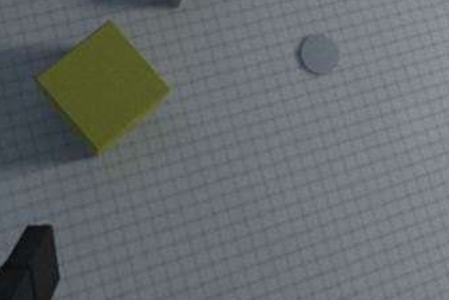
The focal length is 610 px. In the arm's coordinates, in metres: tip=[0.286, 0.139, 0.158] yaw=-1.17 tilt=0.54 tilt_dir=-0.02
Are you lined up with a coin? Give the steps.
Coin: pixel (320, 54)
Where the gripper would land: (172, 213)
Gap right in the picture ≈ 0.094 m
Gap up in the picture ≈ 0.092 m
Picture right, in the arm's axes = (cos(yaw), sin(yaw)) = (cos(-1.17), sin(-1.17)) = (0.390, -0.921)
Picture up, in the arm's axes = (-sin(yaw), cos(yaw)) = (0.921, 0.390)
Move = gap right · picture right + gap up · picture up = 0.094 · (0.390, -0.921) + 0.092 · (0.921, 0.390) = (0.121, -0.051) m
New position = tip + move = (0.286, 0.139) + (0.121, -0.051) = (0.407, 0.088) m
Distance to move = √(0.121² + (-0.051)²) = 0.131 m
Lined up (within 0.02 m)? 0.131 ≥ 0.02, so no
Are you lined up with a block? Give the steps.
Block: pixel (102, 87)
Where the gripper would land: (172, 213)
Gap right in the picture ≈ -0.039 m
Gap up in the picture ≈ 0.063 m
Picture right, in the arm's axes = (cos(yaw), sin(yaw)) = (cos(-1.17), sin(-1.17)) = (0.390, -0.921)
Picture up, in the arm's axes = (-sin(yaw), cos(yaw)) = (0.921, 0.390)
Move = gap right · picture right + gap up · picture up = -0.039 · (0.390, -0.921) + 0.063 · (0.921, 0.390) = (0.043, 0.060) m
New position = tip + move = (0.286, 0.139) + (0.043, 0.060) = (0.329, 0.199) m
Distance to move = √(0.043² + 0.060²) = 0.074 m
Lined up (within 0.02 m)? 0.074 ≥ 0.02, so no
